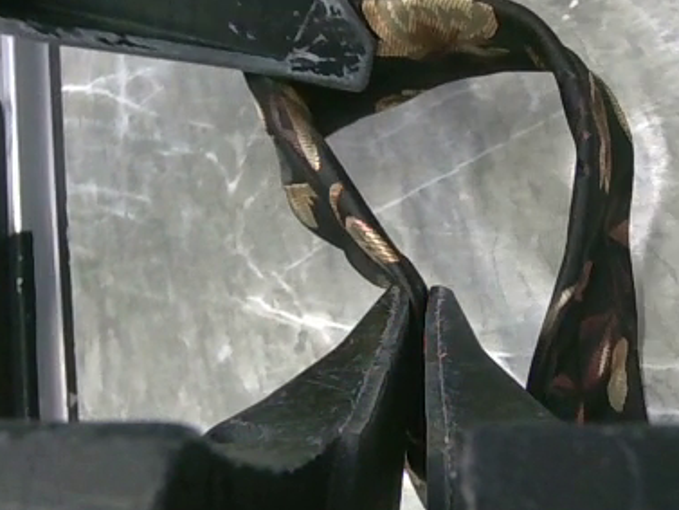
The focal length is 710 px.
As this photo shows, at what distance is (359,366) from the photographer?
0.101 m

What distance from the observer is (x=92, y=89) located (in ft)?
1.174

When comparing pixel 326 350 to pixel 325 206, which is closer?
pixel 325 206

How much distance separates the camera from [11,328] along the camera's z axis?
0.387 metres

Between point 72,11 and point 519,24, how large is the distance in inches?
3.58

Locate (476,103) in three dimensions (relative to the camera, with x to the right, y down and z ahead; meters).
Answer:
(0.042, -0.047, 0.213)

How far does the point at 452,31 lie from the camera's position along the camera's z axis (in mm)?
151

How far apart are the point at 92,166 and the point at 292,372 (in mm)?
161

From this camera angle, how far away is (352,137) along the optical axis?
246mm

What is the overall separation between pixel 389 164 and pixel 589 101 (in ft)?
0.318

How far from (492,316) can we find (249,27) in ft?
0.349

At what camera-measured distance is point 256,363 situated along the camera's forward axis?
0.270 metres

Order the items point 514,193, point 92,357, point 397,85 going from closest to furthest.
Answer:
point 397,85 → point 514,193 → point 92,357

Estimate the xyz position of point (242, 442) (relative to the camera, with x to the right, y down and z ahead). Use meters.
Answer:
(-0.009, 0.018, 0.072)

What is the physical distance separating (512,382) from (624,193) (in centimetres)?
9.2

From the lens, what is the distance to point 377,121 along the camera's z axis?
239mm

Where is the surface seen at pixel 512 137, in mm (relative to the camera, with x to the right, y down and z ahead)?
(51, -35, 204)

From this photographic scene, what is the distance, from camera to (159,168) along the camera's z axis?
1.042ft

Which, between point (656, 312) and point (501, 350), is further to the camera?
point (501, 350)

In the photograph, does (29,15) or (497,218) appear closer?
(29,15)

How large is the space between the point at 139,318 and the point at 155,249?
31mm

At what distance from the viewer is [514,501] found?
3.1 cm

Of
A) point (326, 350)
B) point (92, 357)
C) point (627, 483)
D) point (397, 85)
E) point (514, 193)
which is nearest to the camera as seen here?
point (627, 483)
